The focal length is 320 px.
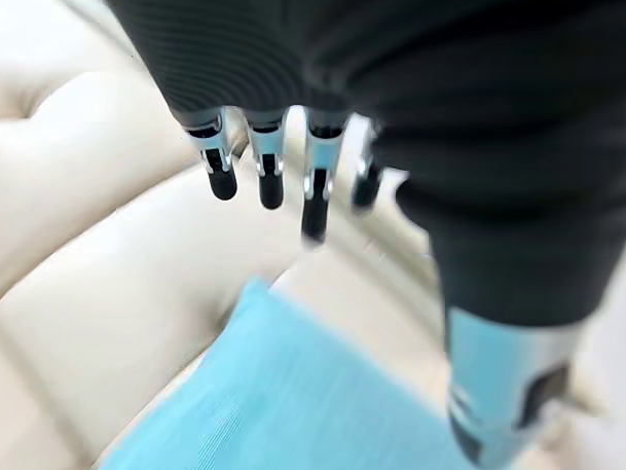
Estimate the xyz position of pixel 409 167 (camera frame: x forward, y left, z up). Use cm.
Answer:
(5.6, -1.7, 1.2)

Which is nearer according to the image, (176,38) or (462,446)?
(176,38)

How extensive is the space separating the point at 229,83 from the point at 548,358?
0.09 meters

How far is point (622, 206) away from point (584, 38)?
0.080ft

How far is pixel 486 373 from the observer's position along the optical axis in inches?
2.77

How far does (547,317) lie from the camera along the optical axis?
58 mm

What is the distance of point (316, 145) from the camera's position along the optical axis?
0.484 ft

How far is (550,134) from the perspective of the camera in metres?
0.04

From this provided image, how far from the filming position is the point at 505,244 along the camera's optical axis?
0.167ft

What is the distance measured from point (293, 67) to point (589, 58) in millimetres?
49

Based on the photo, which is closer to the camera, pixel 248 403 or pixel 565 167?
pixel 565 167

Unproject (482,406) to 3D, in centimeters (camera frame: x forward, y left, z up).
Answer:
(7.7, -4.2, -4.3)

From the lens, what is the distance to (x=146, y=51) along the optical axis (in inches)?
2.83

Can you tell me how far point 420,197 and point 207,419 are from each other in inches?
9.80

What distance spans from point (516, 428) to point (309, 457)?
198 mm

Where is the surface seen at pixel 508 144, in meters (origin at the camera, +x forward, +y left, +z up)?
(0.048, -0.029, 0.013)

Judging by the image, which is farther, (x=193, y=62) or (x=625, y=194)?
(x=193, y=62)

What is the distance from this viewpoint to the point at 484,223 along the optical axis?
0.168ft

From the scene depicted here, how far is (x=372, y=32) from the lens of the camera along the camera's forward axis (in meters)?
0.05

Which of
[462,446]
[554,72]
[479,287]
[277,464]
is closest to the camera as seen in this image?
[554,72]

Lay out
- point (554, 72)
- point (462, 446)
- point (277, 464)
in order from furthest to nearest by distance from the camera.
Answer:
1. point (277, 464)
2. point (462, 446)
3. point (554, 72)

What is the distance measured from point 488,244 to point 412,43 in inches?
1.28

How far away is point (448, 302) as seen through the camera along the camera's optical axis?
0.226 ft
